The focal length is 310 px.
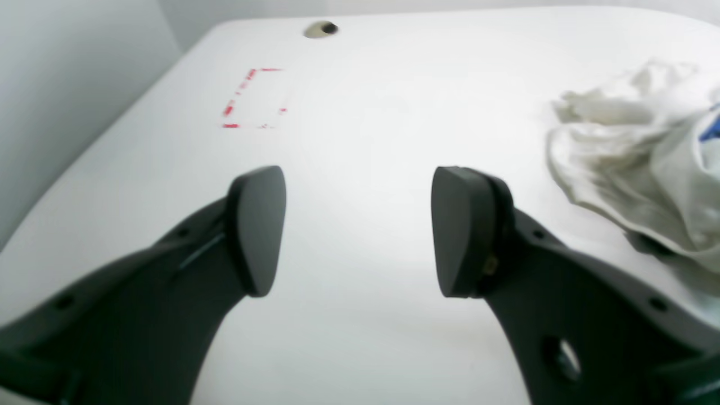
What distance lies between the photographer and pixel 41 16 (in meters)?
0.476

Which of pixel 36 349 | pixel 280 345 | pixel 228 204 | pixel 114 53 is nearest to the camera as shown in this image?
pixel 36 349

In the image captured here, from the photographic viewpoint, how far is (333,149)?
0.332 meters

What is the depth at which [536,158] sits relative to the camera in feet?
0.972

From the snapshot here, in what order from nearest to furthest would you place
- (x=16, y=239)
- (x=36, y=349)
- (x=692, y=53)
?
(x=36, y=349) → (x=16, y=239) → (x=692, y=53)

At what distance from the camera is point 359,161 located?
0.316 metres

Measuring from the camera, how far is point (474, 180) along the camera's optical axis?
8.4cm

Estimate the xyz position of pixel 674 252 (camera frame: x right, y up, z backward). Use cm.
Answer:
(22.5, -3.4, -21.8)

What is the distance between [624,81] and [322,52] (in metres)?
0.420

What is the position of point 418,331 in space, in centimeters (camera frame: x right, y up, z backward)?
(3.4, -8.3, -20.1)

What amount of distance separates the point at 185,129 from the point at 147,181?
9.6 centimetres

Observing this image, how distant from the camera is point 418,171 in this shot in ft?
0.980

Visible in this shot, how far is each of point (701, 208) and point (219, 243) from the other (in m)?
0.294

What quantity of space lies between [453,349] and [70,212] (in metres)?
0.384

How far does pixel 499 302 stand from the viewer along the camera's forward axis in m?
0.083

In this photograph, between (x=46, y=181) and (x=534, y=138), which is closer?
(x=534, y=138)

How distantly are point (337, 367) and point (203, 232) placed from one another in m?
0.150

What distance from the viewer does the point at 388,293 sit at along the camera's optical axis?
22.0cm

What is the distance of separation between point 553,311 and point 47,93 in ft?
2.277

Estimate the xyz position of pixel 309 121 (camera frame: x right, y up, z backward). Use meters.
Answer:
(-0.069, 0.104, -0.373)

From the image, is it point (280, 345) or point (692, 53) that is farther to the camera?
point (692, 53)

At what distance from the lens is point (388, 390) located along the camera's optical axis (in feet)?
0.592

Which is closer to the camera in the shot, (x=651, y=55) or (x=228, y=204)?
(x=228, y=204)
